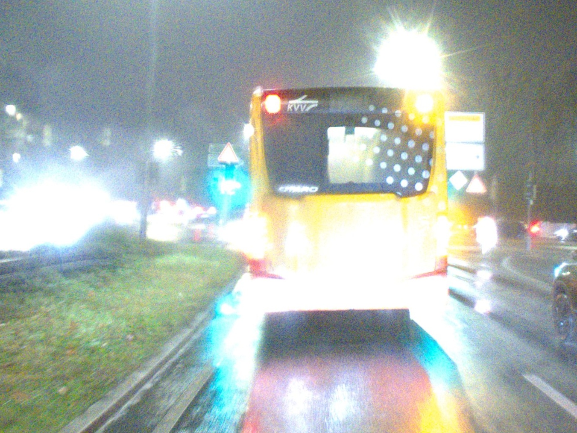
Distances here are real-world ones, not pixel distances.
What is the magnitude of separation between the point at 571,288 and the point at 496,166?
22615 millimetres

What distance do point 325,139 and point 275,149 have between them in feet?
1.94

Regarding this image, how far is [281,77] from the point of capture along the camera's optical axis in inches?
317

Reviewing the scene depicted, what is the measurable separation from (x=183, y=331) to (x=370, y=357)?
8.08 ft

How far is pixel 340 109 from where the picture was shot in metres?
8.07

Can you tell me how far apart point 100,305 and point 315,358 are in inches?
138

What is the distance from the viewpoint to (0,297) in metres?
8.39

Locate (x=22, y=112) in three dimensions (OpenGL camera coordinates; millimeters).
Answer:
(-19271, 7193, -51798)

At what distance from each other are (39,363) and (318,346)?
310 cm

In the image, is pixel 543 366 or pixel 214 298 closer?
pixel 543 366

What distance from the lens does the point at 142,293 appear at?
11.3 meters

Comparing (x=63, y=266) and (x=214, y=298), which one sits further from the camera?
(x=214, y=298)

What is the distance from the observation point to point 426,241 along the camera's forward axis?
807cm

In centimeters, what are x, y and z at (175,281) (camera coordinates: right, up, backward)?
(-218, -120, -1359)

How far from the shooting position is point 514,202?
24123 millimetres

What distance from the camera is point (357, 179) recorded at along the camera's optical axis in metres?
8.09

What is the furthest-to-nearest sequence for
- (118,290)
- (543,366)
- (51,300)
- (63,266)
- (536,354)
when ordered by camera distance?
(118,290)
(63,266)
(51,300)
(536,354)
(543,366)

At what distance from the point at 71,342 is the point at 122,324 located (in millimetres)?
1297

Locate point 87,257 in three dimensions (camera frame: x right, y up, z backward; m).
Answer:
(-3.47, -0.67, -12.32)

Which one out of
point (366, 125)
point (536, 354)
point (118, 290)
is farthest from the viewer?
point (118, 290)

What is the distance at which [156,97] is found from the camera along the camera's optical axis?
18123 millimetres

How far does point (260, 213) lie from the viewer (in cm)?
812

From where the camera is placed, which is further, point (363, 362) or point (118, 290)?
point (118, 290)
